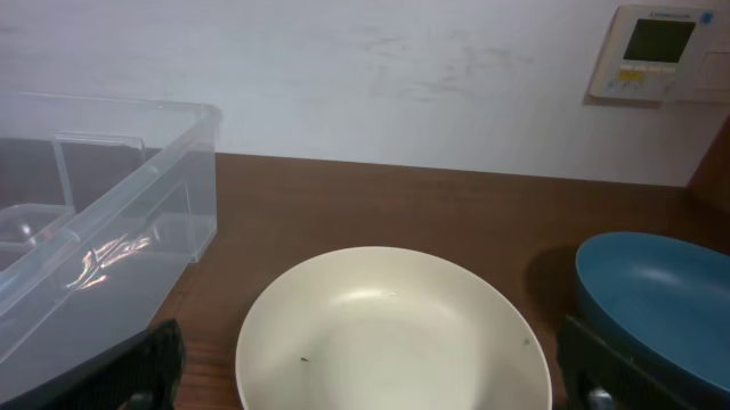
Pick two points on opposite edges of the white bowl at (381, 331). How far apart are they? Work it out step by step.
Actual span ≈ 20.1 cm
Edge pixels: (242, 328), (529, 328)
Span in the image = 529 - 242 = 287 px
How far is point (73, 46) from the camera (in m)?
0.548
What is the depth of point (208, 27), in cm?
53.6
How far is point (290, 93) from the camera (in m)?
0.581
